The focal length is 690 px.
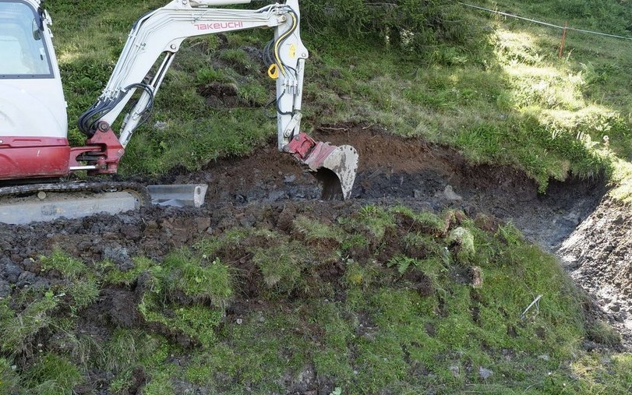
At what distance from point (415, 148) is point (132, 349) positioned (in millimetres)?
6242

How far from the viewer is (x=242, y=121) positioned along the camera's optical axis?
10.5 m

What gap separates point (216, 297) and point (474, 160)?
5803 mm

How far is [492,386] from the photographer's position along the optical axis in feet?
20.4

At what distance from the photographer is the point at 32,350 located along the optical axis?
5.39m

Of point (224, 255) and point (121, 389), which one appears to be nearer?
point (121, 389)

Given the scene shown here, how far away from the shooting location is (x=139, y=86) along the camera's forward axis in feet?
26.4

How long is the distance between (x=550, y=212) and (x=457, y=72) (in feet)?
13.2

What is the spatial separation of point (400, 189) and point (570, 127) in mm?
3312

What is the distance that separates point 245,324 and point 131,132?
3.23 meters

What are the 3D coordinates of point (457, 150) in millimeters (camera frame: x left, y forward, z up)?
(-2248, 10842, 740)

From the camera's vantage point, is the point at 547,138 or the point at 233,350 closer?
the point at 233,350

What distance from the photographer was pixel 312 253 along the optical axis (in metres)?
7.03

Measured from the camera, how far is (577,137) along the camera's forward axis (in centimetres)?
1113

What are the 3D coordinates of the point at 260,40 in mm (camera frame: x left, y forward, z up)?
(1027, 13105, 2955)

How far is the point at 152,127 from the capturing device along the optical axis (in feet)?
33.4

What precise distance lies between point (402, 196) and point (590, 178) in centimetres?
308

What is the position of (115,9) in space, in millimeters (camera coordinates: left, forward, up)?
(3993, 14204, 3765)

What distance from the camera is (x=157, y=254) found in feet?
21.9

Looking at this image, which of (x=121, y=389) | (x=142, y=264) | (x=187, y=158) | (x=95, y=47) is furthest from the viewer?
(x=95, y=47)

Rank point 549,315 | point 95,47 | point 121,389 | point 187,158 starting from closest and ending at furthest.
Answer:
point 121,389 → point 549,315 → point 187,158 → point 95,47

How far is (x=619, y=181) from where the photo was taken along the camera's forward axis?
10171 millimetres

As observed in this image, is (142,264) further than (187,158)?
No
